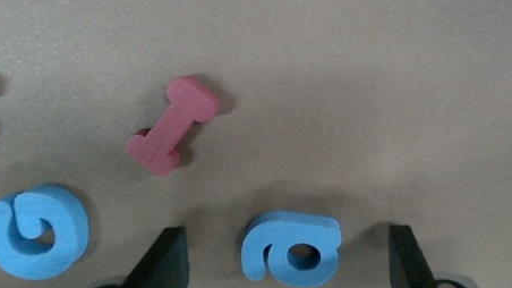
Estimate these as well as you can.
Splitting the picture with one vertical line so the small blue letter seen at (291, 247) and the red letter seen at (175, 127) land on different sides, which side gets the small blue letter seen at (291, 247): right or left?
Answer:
right
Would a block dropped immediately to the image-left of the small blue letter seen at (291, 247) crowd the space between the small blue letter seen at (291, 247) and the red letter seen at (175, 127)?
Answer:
yes
